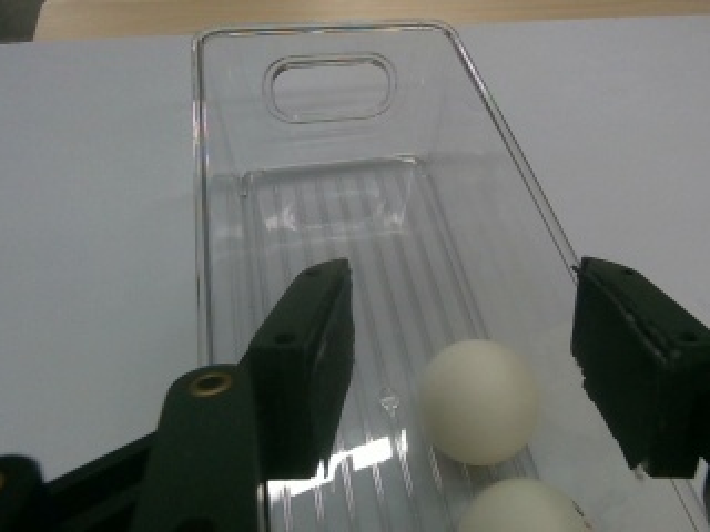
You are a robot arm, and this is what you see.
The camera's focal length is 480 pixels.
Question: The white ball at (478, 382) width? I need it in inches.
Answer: 1.5 inches

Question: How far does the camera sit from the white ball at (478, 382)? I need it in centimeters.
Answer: 14.9 centimeters

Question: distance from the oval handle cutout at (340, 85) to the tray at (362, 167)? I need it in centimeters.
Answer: 4.2 centimeters

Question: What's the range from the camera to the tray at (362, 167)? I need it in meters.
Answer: 0.246 meters

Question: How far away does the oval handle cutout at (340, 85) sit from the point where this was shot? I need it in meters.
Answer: 0.222 meters

